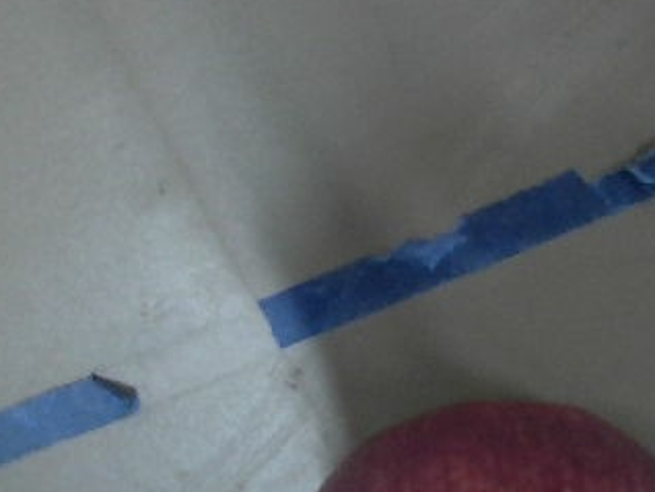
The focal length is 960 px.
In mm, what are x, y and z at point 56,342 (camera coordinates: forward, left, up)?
(174, 47, -17)

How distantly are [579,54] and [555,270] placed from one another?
0.116 feet

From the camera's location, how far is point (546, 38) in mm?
145

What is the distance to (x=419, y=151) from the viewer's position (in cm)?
15.3

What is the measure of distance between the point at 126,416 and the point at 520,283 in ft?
0.247

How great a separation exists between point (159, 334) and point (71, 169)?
3.1cm

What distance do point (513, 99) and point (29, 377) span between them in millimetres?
98

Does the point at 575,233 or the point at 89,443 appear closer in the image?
the point at 575,233

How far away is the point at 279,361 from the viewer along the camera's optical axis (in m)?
0.170

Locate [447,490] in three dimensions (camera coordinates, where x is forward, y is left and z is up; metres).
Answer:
(0.128, -0.016, -0.033)

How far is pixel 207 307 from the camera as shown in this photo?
16.8 centimetres

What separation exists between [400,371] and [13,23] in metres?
0.083

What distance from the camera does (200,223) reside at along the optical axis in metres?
0.163

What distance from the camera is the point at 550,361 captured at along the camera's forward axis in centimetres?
16.3

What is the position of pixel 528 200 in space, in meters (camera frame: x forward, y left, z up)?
(0.153, -0.032, 0.007)

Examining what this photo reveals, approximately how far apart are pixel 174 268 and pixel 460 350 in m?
0.051

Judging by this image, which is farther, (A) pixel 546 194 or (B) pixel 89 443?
(B) pixel 89 443

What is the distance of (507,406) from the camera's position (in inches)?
5.85

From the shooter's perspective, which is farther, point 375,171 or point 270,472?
point 270,472

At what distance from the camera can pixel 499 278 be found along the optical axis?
0.521 ft

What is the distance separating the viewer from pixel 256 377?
0.171m
